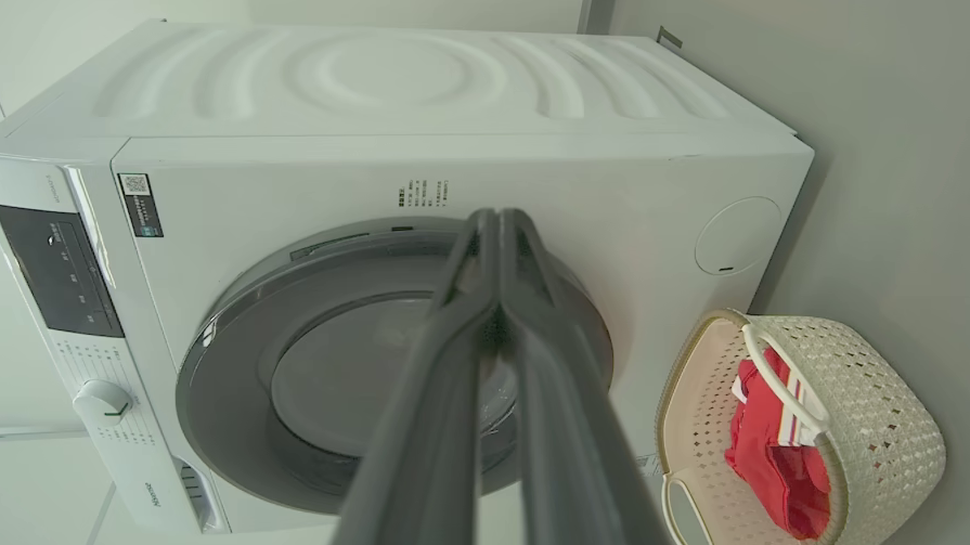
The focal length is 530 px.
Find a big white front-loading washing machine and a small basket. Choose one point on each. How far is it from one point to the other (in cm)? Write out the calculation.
Big white front-loading washing machine: pixel (232, 186), depth ≈ 45.7 cm
Small basket: pixel (877, 439), depth ≈ 43.3 cm
Gap across the image ≈ 58.5 cm
Depth gap = 45.7 − 43.3 = 2.4 cm
Distance = √(gap across the image² + depth gap²) = √(58.5² + 2.4²) = 58.5 cm
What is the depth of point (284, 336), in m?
0.52
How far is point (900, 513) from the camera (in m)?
0.42
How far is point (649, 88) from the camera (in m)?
0.67
